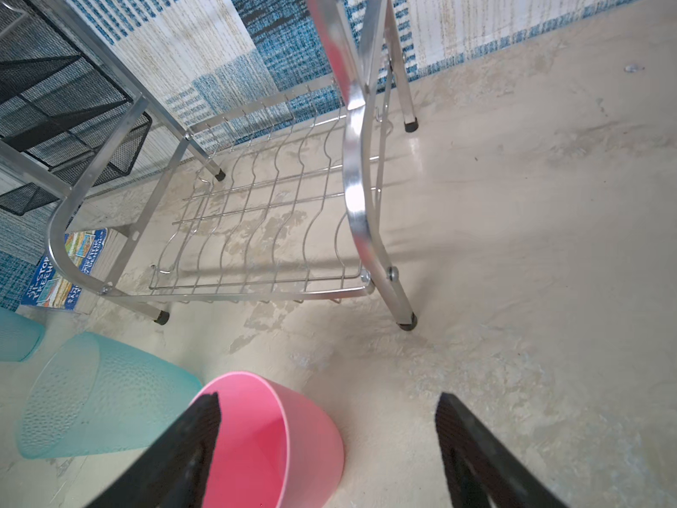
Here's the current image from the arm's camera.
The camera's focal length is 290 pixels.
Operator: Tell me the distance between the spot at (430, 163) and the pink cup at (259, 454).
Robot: Roughly 30.4 centimetres in a straight line.
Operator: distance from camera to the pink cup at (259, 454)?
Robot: Roughly 22.3 centimetres.
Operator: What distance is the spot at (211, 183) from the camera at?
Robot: Somewhere near 47.7 centimetres.
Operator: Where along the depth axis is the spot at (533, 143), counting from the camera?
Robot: About 28.5 centimetres from the camera.
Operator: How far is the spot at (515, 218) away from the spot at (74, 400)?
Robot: Best guess: 36.2 centimetres.
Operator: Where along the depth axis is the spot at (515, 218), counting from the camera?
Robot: About 25.7 centimetres from the camera.
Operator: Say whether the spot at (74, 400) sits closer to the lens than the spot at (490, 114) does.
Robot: yes
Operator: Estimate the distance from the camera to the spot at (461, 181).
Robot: Roughly 29.5 centimetres from the viewpoint.
